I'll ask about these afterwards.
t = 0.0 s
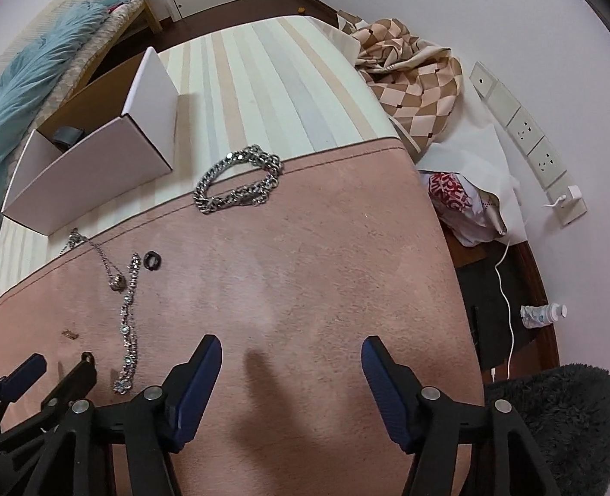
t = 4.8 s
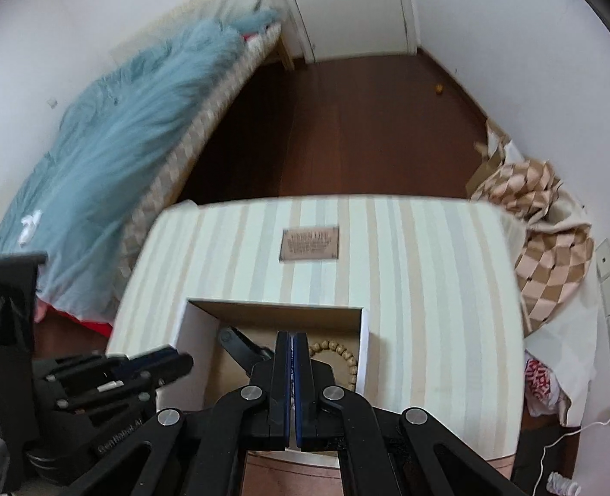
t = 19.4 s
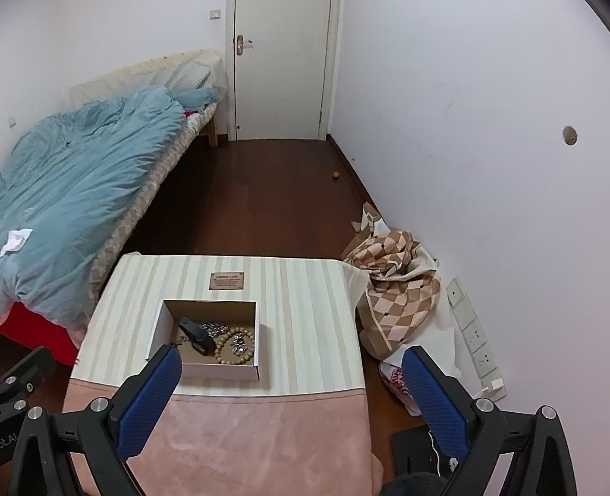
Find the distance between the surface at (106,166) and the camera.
Somewhere near 689 mm.
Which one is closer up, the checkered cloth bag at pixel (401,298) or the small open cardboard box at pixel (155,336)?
The nearer one is the small open cardboard box.
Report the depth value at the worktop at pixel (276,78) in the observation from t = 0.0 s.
About 224 mm.
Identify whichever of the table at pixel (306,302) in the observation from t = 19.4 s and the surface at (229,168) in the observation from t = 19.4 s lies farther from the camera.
The surface at (229,168) in the observation from t = 19.4 s, it's more distant.
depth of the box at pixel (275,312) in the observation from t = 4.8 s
I'd say 236 mm.
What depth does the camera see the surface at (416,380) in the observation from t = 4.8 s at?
Close to 220 mm.
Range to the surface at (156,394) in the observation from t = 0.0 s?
It's about 63 mm away.
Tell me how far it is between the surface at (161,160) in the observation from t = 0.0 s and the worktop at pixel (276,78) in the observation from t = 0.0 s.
My estimate is 139 mm.
